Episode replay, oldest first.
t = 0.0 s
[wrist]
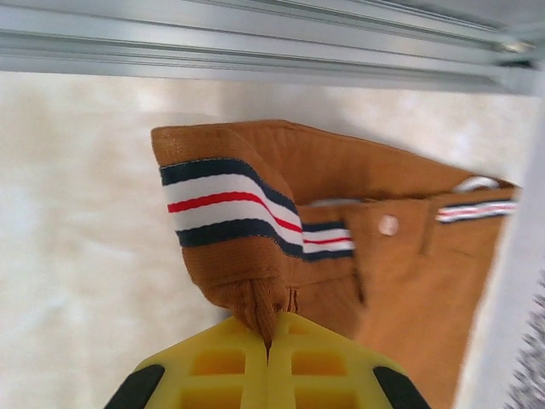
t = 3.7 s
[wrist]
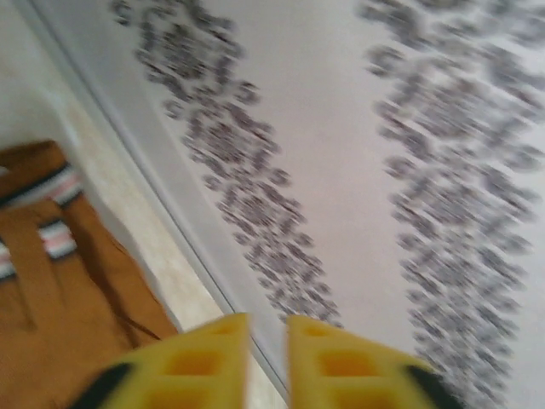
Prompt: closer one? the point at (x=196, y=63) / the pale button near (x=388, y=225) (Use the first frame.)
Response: the point at (x=196, y=63)

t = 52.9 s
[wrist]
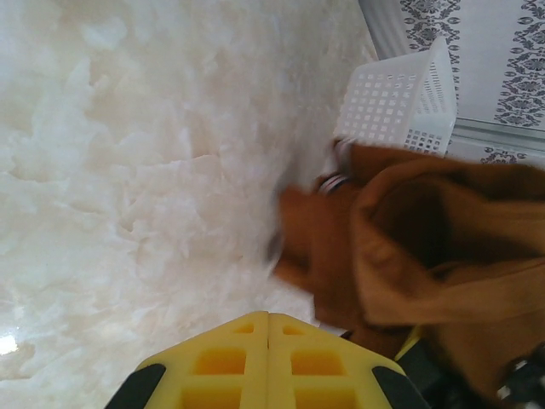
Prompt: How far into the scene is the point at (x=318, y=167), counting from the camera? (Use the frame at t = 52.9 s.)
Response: ~0.462 m

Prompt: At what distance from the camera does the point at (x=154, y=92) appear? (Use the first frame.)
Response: ~0.157 m

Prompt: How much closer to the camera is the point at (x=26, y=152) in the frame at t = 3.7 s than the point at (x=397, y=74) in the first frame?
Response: 0.071 m

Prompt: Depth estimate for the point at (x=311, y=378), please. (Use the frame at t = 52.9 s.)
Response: ~0.061 m

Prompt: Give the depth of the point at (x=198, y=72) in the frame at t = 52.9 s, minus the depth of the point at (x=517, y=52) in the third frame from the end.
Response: -0.099 m

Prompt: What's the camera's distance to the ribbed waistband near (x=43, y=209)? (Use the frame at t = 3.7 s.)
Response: ~0.147 m

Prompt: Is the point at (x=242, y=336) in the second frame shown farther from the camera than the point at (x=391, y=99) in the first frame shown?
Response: no

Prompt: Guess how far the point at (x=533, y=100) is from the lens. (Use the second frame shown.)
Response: ~0.141 m

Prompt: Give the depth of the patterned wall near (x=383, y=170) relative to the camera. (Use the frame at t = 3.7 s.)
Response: ~0.191 m

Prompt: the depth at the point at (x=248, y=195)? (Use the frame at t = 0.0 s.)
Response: ~0.091 m

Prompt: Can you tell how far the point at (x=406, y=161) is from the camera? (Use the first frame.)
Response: ~0.259 m

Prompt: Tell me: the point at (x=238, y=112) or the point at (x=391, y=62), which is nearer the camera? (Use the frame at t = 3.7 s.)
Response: the point at (x=391, y=62)

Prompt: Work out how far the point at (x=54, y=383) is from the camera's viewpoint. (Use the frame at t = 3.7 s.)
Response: ~0.162 m

